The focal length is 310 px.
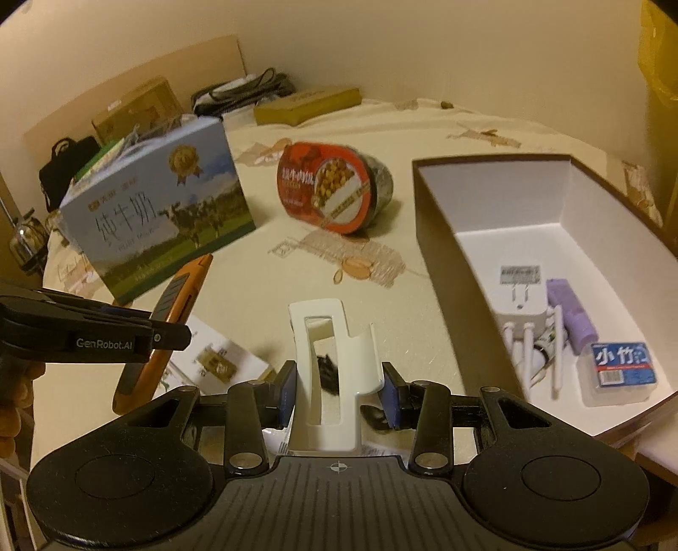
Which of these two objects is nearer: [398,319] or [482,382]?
[482,382]

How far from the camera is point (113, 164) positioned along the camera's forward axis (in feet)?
1.221

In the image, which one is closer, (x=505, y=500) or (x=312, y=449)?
(x=505, y=500)

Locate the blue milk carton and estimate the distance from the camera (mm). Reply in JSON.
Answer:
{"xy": [170, 212], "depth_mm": 424}

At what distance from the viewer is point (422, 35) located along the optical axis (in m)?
0.798

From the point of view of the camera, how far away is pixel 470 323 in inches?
8.71

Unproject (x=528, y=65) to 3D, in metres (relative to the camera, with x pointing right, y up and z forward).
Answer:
(0.563, 0.670, 0.626)

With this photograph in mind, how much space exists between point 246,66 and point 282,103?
0.812m

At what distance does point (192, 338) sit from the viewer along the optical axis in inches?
12.47

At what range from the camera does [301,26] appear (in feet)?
3.550

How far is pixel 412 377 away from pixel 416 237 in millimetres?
219

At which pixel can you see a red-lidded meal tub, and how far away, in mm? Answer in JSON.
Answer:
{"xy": [331, 193], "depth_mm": 453}

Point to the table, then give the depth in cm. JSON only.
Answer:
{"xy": [263, 288], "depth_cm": 41.4}

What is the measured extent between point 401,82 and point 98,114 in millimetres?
1412

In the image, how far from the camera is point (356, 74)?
110.3cm

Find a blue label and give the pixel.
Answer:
[621, 367]

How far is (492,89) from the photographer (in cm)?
77.3

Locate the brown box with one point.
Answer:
[437, 254]

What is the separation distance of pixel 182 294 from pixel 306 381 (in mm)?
127

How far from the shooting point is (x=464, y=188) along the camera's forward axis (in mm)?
376

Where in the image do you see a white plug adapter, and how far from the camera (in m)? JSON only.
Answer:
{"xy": [519, 297], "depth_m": 0.274}

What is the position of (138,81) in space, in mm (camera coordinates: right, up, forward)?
(-1060, 1131, 1158)

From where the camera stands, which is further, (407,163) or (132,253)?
(407,163)
